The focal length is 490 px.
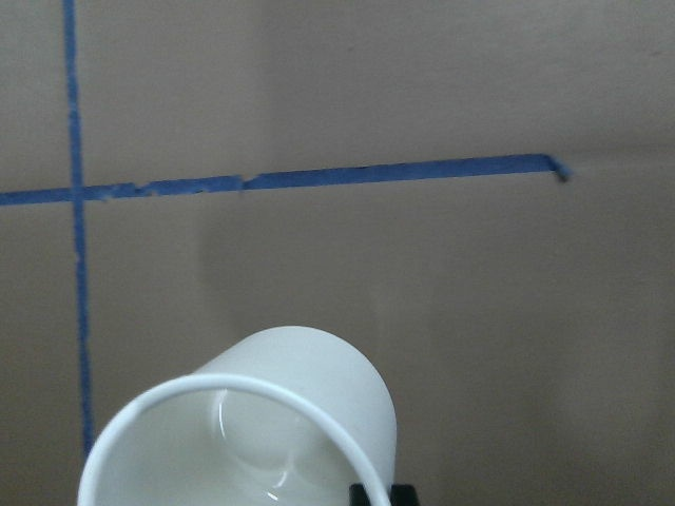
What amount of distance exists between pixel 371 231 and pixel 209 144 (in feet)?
0.396

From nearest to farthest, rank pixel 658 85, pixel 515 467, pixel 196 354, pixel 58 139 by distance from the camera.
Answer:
pixel 658 85
pixel 515 467
pixel 196 354
pixel 58 139

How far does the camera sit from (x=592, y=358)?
260 mm

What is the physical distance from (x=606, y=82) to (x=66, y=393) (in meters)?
0.395

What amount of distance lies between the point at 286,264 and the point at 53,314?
0.592 feet

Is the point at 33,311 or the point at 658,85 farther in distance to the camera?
the point at 33,311

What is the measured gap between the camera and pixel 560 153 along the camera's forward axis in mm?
263

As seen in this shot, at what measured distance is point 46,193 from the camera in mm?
347

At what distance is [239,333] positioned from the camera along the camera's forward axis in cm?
31.1

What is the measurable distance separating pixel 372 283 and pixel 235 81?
6.08 inches

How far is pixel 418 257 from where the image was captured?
28.2cm

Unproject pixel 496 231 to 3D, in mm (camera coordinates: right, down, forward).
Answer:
(88, -11, 271)

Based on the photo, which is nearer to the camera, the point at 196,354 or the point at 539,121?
the point at 539,121

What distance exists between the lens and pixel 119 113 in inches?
13.06

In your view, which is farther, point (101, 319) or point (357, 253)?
point (101, 319)

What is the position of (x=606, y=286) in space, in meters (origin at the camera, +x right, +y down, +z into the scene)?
(0.142, 0.018, 0.258)

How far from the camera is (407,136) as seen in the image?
0.929ft

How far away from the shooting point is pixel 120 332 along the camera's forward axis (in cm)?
33.4

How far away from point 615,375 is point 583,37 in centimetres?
18.1

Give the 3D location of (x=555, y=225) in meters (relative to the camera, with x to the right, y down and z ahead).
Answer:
(0.117, -0.014, 0.264)

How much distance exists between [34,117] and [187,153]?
0.421 ft

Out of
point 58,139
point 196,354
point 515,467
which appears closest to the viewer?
point 515,467

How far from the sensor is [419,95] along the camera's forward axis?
281 millimetres
